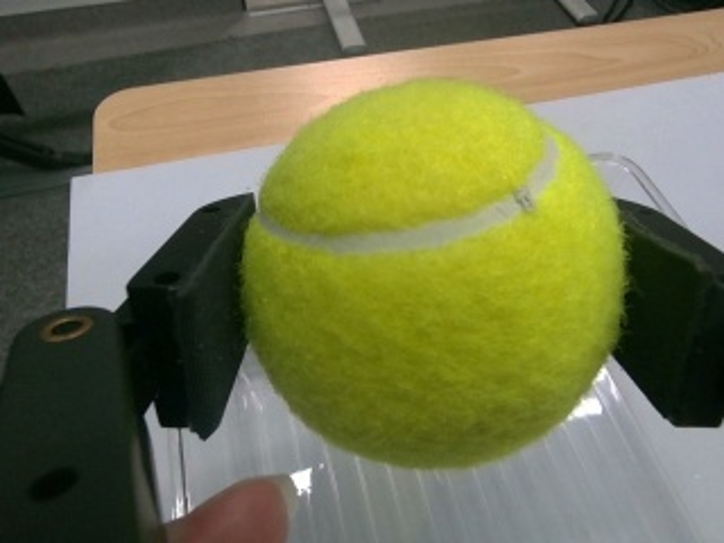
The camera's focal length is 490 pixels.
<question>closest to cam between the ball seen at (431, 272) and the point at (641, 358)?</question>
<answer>ball seen at (431, 272)</answer>
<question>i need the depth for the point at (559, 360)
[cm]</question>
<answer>7.4</answer>
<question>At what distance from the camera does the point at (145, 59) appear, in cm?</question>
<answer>147.3</answer>
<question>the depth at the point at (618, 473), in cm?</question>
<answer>18.1</answer>
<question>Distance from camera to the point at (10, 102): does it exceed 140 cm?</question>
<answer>no</answer>
